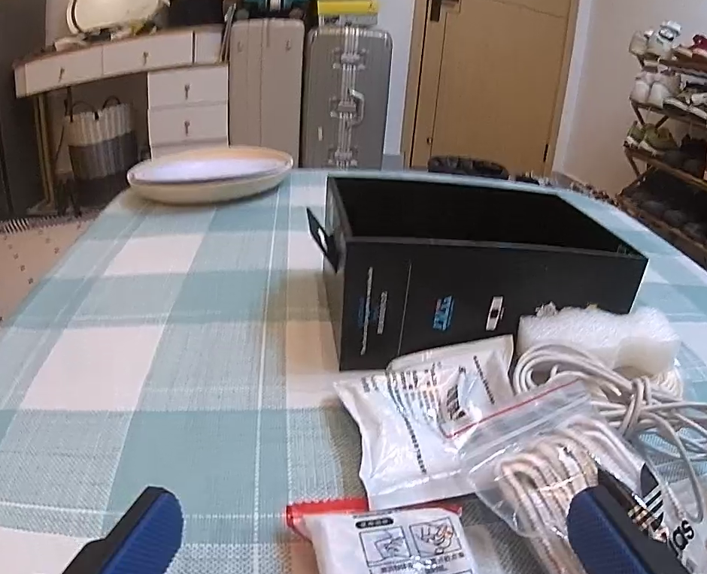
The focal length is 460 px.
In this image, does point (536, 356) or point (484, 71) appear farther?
point (484, 71)

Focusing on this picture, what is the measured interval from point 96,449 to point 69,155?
2120 millimetres

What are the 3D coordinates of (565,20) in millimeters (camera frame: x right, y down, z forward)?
(1170, -1592, 2143)

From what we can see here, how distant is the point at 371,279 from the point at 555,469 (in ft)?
0.382

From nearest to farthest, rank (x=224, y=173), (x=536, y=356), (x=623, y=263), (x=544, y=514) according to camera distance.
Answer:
(x=544, y=514) < (x=536, y=356) < (x=623, y=263) < (x=224, y=173)

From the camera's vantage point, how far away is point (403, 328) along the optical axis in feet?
0.756

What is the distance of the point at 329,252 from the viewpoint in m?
0.269

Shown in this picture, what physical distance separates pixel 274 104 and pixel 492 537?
1894mm

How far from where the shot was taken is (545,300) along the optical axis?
234 mm

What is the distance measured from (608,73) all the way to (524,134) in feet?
2.111

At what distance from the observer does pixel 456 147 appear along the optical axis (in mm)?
2495

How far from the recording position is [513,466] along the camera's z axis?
14.7 cm

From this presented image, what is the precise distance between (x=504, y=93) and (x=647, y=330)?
251.4cm

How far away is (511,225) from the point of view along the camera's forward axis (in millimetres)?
335

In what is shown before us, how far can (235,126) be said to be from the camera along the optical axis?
5.963 ft

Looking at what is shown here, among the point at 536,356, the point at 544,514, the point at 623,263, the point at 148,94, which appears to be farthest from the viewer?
the point at 148,94

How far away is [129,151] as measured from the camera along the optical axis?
186.7 cm

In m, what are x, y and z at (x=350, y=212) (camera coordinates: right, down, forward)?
(-0.002, -0.051, 0.314)

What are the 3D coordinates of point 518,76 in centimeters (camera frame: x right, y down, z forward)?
(89.9, -122.3, 230.6)

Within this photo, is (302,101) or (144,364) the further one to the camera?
(302,101)

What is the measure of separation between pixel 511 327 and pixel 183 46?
1886 millimetres

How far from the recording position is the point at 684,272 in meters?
0.430

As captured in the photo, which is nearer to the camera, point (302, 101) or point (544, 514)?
point (544, 514)
